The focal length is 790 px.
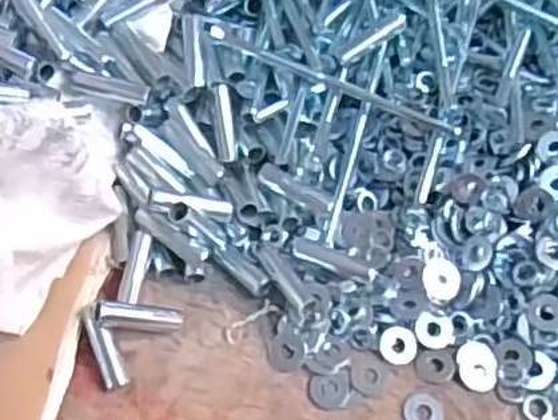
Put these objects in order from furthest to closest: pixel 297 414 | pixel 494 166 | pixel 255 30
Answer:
pixel 255 30, pixel 494 166, pixel 297 414

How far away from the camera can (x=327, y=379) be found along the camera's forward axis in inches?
15.27

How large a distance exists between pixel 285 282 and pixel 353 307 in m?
0.037

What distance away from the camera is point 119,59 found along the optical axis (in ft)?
1.422

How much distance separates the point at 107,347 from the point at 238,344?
0.064 m

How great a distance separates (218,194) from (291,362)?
0.099 m

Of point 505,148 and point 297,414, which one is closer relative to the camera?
point 297,414

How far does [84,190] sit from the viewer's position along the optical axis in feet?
1.159

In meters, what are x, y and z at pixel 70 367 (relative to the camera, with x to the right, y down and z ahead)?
(-0.100, 0.076, 0.380)

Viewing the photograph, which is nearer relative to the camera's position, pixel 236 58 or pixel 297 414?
pixel 297 414

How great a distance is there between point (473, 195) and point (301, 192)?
90 millimetres

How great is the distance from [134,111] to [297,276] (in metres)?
0.125

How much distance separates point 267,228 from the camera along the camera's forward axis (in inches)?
16.81

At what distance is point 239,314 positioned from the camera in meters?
0.404

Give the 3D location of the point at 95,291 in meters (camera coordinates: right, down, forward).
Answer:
(-0.093, 0.041, 0.402)

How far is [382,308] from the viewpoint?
409mm

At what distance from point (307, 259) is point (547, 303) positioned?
12.1cm

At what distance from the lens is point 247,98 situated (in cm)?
44.2

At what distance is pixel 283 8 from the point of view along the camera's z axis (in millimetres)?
465

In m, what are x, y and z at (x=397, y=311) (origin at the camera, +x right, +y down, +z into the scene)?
(0.060, 0.052, 0.408)

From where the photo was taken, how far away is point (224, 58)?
447mm

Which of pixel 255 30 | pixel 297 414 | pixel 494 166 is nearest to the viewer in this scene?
pixel 297 414
